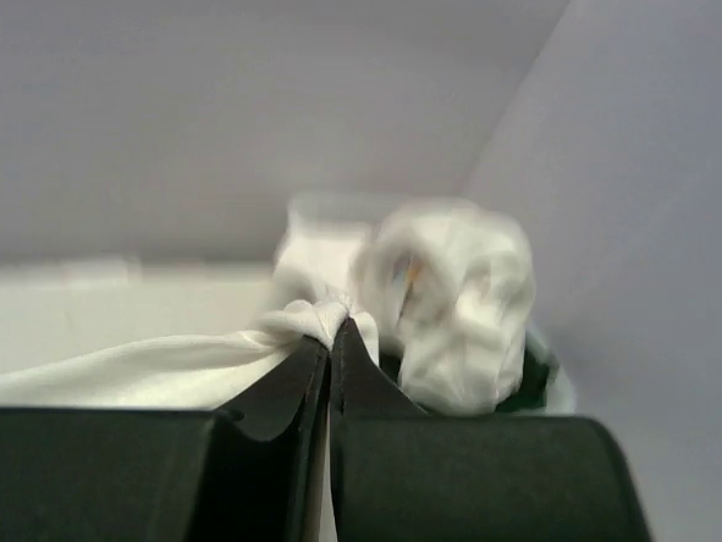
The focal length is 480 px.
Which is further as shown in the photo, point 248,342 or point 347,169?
point 347,169

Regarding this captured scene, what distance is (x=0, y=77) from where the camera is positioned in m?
0.392

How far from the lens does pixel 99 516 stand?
0.095 ft

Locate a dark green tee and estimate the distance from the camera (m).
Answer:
(535, 381), 0.531 m

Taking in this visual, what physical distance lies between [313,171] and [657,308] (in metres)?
0.399

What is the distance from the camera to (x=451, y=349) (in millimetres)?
431

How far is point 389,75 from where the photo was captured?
1.714 ft

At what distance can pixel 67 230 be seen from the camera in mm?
524

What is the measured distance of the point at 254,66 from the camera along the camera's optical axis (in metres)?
0.462

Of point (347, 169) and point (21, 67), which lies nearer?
point (21, 67)

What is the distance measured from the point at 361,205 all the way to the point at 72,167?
0.338 meters

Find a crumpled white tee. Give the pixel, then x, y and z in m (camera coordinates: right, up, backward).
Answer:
[452, 294], at (0.080, -0.021, -0.418)

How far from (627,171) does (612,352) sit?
0.187 m

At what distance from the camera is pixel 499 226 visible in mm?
458

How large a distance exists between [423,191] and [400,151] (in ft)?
0.296

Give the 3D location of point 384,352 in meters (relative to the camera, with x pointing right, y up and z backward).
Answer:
(0.023, -0.081, -0.480)

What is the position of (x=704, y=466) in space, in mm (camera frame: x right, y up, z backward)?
(308, -176, -426)

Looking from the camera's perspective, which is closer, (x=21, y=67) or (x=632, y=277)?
(x=21, y=67)

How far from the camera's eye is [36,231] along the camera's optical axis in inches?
20.10
